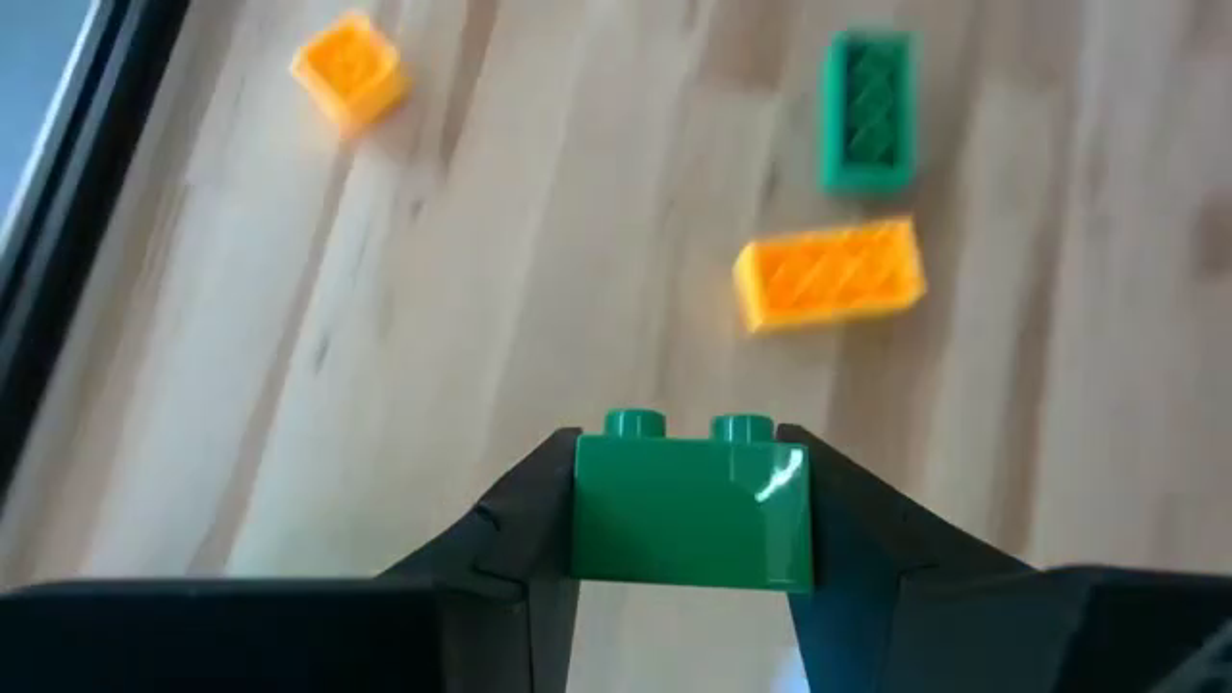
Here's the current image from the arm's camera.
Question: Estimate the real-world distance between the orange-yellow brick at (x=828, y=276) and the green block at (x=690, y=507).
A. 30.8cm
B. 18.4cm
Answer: B.

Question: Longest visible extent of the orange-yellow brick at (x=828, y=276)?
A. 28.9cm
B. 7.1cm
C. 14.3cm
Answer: B.

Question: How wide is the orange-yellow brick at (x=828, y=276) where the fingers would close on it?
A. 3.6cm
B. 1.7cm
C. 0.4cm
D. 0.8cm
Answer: A.

